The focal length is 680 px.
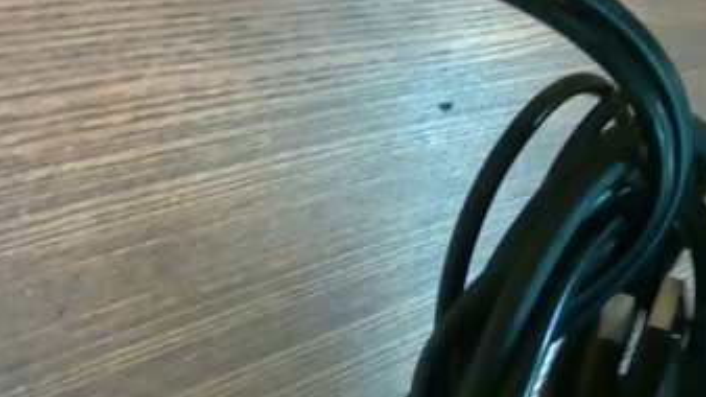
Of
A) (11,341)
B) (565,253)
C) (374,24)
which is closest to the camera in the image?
(565,253)

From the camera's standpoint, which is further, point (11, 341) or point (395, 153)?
point (395, 153)

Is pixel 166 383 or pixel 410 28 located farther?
pixel 410 28

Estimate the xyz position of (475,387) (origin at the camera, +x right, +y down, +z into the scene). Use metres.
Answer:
(0.015, 0.023, 0.081)

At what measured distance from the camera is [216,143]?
22.1cm

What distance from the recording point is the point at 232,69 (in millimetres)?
222

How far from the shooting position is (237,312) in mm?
226

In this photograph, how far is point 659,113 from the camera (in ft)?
0.306

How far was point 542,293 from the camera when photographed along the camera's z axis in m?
0.087

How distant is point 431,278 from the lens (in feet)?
0.864

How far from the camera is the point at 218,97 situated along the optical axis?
0.724 ft

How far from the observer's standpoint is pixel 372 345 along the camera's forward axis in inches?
9.89

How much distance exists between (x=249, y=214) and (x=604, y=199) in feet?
0.488

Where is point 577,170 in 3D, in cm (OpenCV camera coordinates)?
(3.3, -0.4, 9.8)

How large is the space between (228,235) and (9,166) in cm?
6.2

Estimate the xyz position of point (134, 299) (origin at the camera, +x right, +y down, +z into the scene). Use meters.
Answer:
(-0.063, 0.030, 0.211)

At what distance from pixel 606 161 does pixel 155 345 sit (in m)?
0.160

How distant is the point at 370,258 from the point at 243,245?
0.157 ft

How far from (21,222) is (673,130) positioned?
0.170 metres

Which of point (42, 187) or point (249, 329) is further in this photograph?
point (249, 329)

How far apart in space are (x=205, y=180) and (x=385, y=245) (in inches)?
2.72

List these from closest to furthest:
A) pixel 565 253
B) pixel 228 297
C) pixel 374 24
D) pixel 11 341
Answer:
1. pixel 565 253
2. pixel 11 341
3. pixel 228 297
4. pixel 374 24

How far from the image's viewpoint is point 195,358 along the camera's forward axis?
0.221 meters
